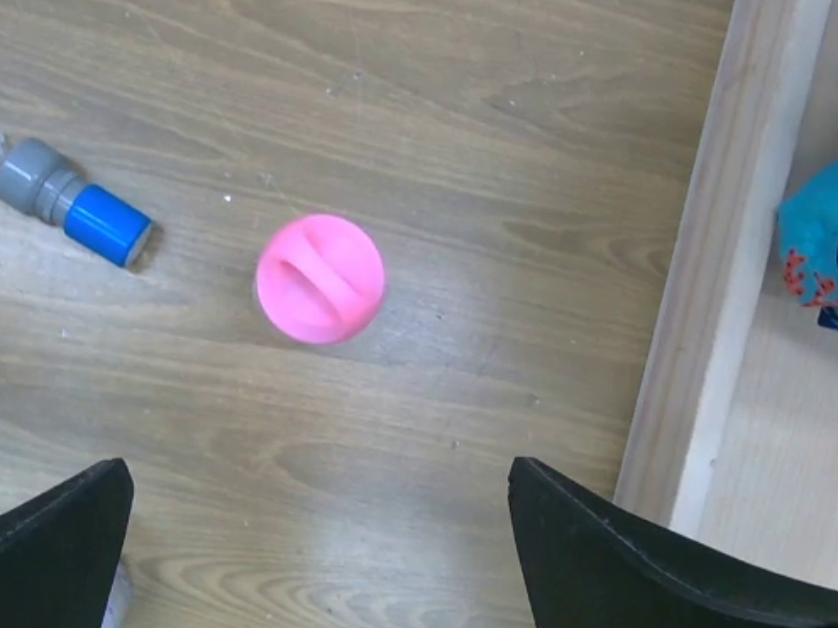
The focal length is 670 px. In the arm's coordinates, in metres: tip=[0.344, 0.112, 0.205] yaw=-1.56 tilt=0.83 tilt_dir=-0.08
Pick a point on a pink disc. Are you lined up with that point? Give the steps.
Pink disc: at (320, 278)
Where the gripper would land if it went straight down: (295, 411)
Error right in the picture ≈ 0.005 m
Error up in the picture ≈ 0.050 m
Picture right, in the arm's axes = (cos(yaw), sin(yaw)) = (cos(-1.56), sin(-1.56)) = (0.011, -1.000)
Picture up, in the arm's axes = (-sin(yaw), cos(yaw)) = (1.000, 0.011)
Move = error right · picture right + error up · picture up = 0.005 · (0.011, -1.000) + 0.050 · (1.000, 0.011) = (0.050, -0.004) m
Goal = tip + move = (0.344, 0.112) + (0.050, -0.004) = (0.394, 0.108) m
Length of the move = √(0.050² + (-0.004)²) = 0.050 m
Lined up (within 0.02 m)? 0.050 ≥ 0.02, so no
